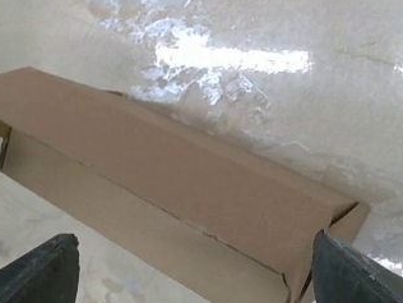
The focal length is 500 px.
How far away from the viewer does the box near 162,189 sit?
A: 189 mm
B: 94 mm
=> A: 189 mm
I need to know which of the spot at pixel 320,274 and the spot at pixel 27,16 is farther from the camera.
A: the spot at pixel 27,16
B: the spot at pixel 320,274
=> A: the spot at pixel 27,16
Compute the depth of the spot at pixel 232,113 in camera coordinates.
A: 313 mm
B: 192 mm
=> A: 313 mm
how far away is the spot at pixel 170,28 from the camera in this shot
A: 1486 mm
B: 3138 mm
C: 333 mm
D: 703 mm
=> C: 333 mm
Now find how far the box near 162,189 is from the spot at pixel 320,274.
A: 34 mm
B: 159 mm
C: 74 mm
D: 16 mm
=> C: 74 mm
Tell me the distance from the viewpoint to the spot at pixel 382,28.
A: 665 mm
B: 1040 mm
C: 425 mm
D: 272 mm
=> D: 272 mm
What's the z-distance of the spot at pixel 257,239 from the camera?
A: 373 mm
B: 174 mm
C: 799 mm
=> B: 174 mm
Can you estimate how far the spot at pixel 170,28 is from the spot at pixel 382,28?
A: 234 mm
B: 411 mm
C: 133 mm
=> C: 133 mm
